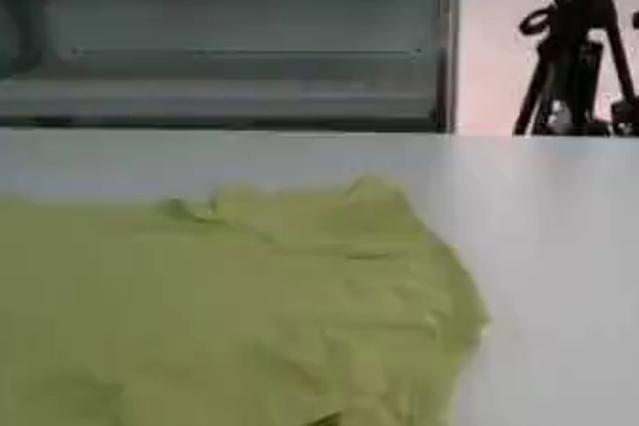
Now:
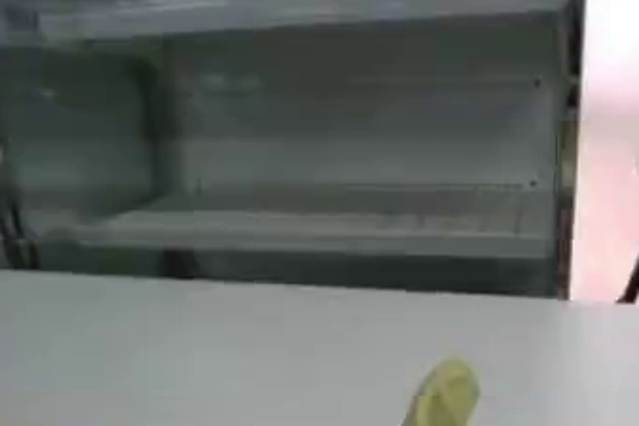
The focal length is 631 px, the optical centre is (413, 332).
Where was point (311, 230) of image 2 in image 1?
[201, 95]
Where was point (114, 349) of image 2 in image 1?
[35, 184]
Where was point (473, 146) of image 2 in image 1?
[357, 11]
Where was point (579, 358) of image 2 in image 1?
[445, 174]
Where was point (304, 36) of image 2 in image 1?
out of view
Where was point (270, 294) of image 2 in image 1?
[173, 139]
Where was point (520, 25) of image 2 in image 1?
out of view
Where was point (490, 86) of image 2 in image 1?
out of view
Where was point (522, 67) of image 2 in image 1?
out of view
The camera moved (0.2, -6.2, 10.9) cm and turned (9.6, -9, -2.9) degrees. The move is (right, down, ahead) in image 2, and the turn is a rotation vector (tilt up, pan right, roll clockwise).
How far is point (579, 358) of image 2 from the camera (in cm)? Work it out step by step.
Same point in image 1: (445, 174)
Lens distortion: small
With the camera's turn undone = (445, 174) rotated by (-9.6, 9, 2.9) degrees = (549, 285)
Parallax in y = 285 − 358 = -73 px
Pixels from centre = 285 − 332 = -47 px
Depth = (focal length × move down − pixels from centre × move ahead) / parallax = (631 × (-6.2) − (-47) × 10.9) / (-73) = (-3912.2 − (-512.3)) / (-73) = -3399.9 / (-73) = 46.6 cm
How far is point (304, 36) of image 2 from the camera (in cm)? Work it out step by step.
Same point in image 1: out of view, so can't triangulate
Estimated depth ≈ 131.9 cm
